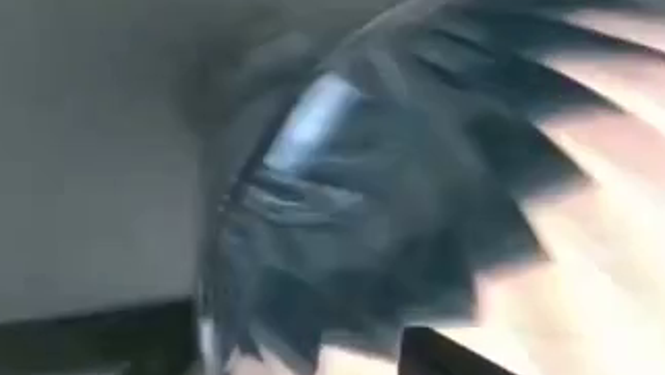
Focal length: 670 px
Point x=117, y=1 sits 17.6 cm from the camera.
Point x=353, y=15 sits 19.6 cm from the camera.
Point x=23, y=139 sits 18.1 cm from the camera.
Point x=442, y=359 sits 9.3 cm from the camera.
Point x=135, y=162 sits 19.2 cm from the camera.
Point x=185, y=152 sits 19.5 cm from the camera.
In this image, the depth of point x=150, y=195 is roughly 19.6 cm.
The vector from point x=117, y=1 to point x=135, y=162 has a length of 4.5 cm.
